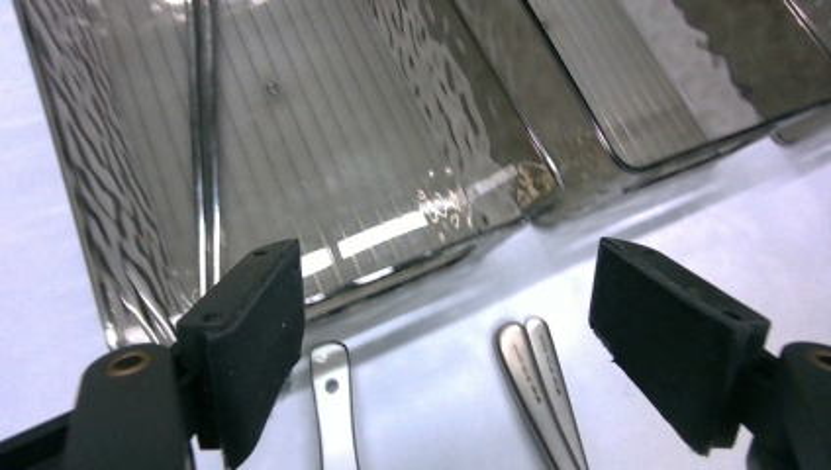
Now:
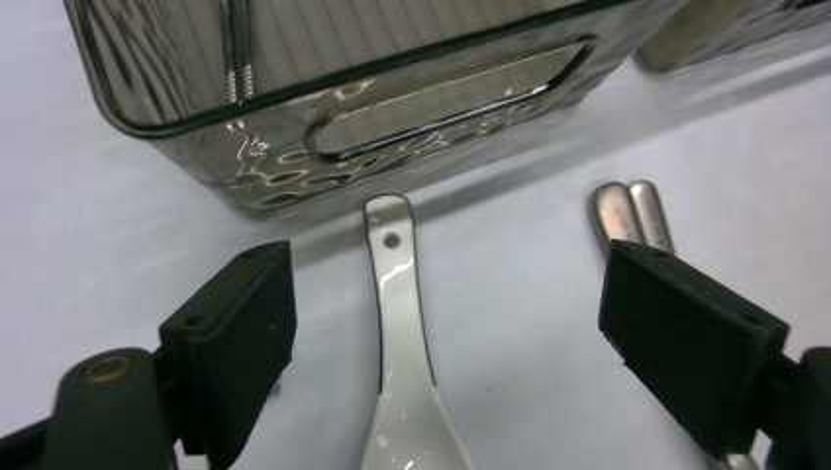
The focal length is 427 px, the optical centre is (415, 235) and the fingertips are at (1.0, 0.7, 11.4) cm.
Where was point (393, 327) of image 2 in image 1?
[332, 457]
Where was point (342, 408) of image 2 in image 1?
out of view
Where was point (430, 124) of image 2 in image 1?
[364, 279]
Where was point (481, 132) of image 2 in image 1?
[405, 282]
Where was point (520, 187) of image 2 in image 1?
[438, 328]
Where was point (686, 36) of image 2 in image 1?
[569, 200]
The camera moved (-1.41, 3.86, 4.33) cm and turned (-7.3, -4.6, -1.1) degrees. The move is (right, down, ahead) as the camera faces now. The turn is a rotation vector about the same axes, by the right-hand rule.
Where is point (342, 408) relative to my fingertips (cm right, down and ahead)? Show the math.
Same point in image 1: out of view, so can't triangulate
Depth by eye: about 14.5 cm
Right of the camera = (x - centre x) * depth / focal length = (342 - 415) * 14.5 / 427 = -2.5 cm
Down from the camera = (y - centre y) * depth / focal length = (408 - 235) * 14.5 / 427 = 5.9 cm
Offset = (right, down, depth) - fingertips = (-2.5, 5.9, 14.5) - (1.0, 0.7, 11.4) = (-3.5, 5.2, 3.1) cm
Between the fingers? no
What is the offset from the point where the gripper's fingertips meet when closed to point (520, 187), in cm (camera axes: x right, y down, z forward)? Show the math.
Same point in image 1: (438, 328)
Lens distortion: small
Corrected for the turn = (438, 328) rotated by (7.3, 4.6, 1.1) degrees = (471, 273)
Disparity in y = 273 - 187 = 86 px
Pixels from centre = 273 - 235 = 38 px
Depth = (focal length * move down - pixels from centre * move ahead) / disparity = (427 * 3.86 - 38 * 4.33) / 86 = (1648.22 - 164.54) / 86 = 1483.68 / 86 = 17.3 cm
Right of the camera = (x - centre x) * depth / focal length = (520 - 415) * 17.3 / 427 = 4.3 cm
Down from the camera = (y - centre y) * depth / focal length = (187 - 235) * 17.3 / 427 = -1.9 cm
Offset = (right, down, depth) - fingertips = (4.3, -1.9, 17.3) - (1.0, 0.7, 11.4) = (3.3, -2.6, 5.9) cm
Between the fingers? no
